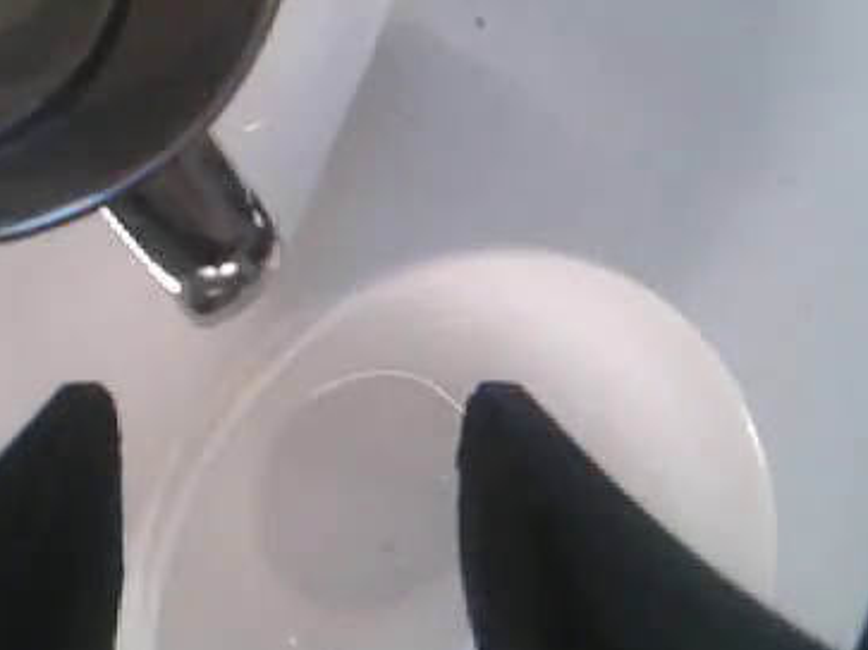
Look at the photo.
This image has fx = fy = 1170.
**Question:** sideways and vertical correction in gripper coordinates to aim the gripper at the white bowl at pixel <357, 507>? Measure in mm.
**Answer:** right 15 and down 80

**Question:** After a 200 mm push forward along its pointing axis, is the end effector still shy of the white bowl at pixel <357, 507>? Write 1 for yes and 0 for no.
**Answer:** 0

